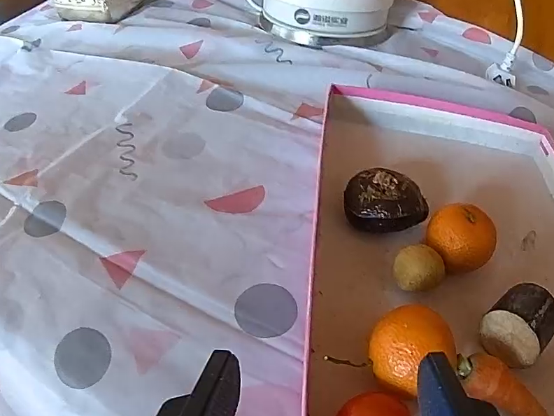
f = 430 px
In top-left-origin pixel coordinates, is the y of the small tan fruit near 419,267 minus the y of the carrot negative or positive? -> negative
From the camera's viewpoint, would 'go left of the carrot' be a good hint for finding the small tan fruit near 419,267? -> yes
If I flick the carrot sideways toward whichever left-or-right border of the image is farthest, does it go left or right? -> left
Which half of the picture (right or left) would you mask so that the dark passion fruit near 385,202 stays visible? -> left
